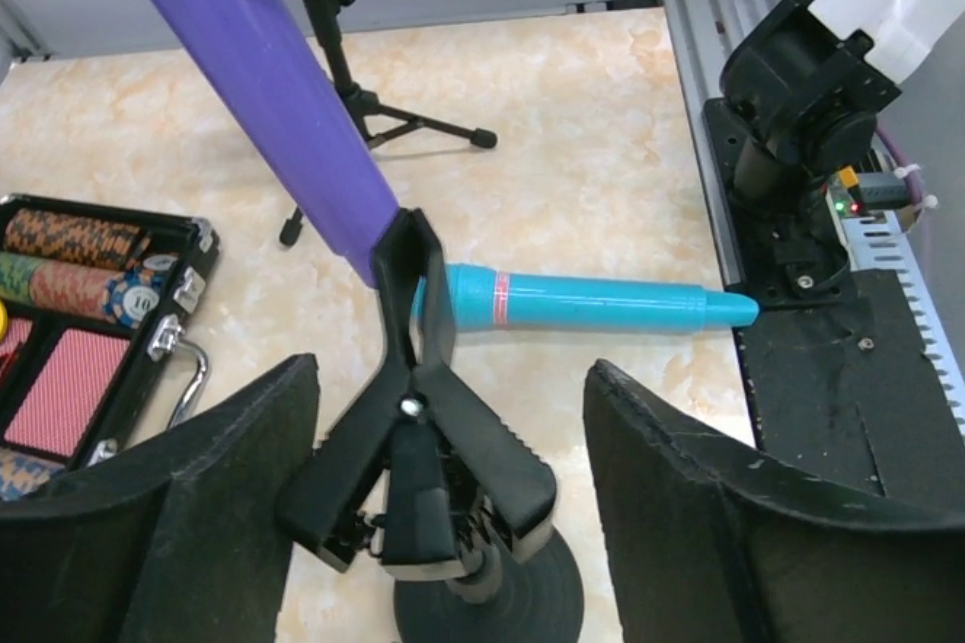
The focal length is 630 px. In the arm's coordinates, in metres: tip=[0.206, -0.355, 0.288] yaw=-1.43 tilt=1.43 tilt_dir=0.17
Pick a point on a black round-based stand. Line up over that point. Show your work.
Black round-based stand: at (531, 613)
Spot straight below the gripper: (521, 560)
Error right in the image ≈ 0.004 m
Error up in the image ≈ -0.028 m
Image right, in the arm's axes = (cos(yaw), sin(yaw)) = (cos(-1.43), sin(-1.43)) = (0.140, -0.990)
Image up, in the arm's axes = (-sin(yaw), cos(yaw)) = (0.990, 0.140)
Move = error right × image right + error up × image up = 0.004 × (0.140, -0.990) + (-0.028) × (0.990, 0.140) = (-0.027, -0.008) m
New position = tip + move = (0.206, -0.355) + (-0.027, -0.008) = (0.179, -0.363) m
Length of the move = √((-0.027)² + (-0.008)²) = 0.028 m
Lined up to begin with (within 0.02 m)? 0.028 ≥ 0.02, so no
